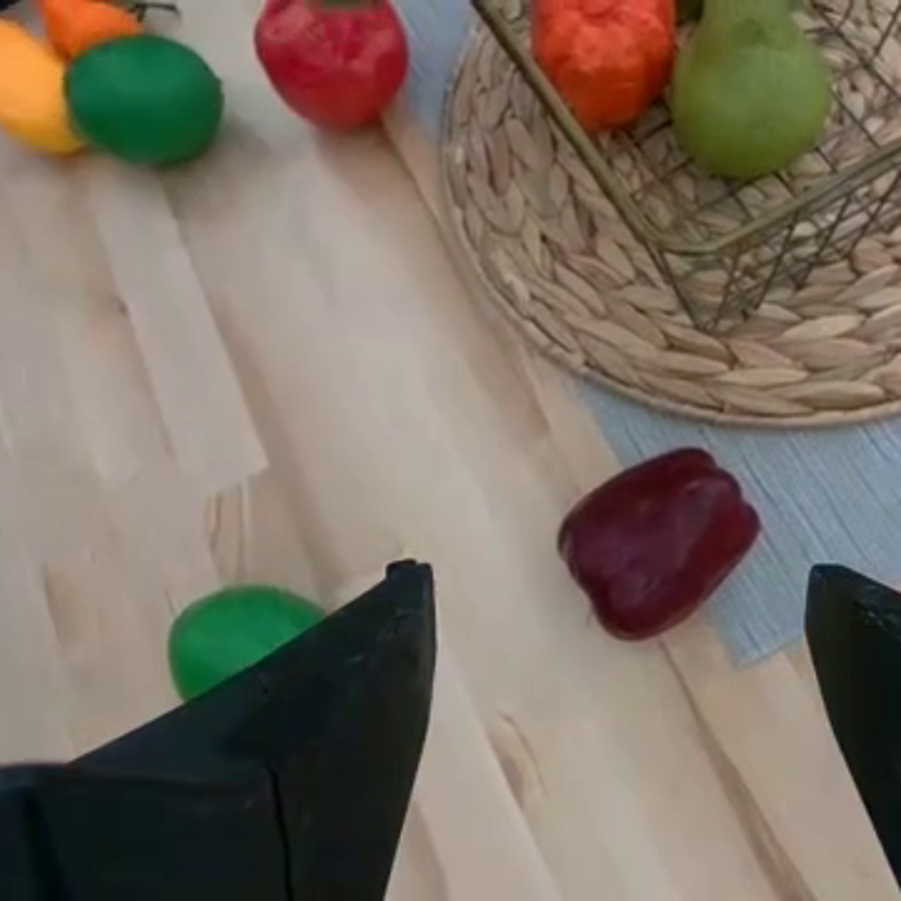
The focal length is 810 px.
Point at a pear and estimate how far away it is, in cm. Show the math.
Pixel: (749, 91)
Edges: (671, 90), (829, 90)
Span in pixels = 829 − 671 = 158 px
True span ≈ 7.3 cm
Distance = focal length × true span / span in pixels = 810 × 7.3 / 158 = 37.4 cm
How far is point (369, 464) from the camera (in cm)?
42.3
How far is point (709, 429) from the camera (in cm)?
40.0
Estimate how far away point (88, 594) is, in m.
0.43
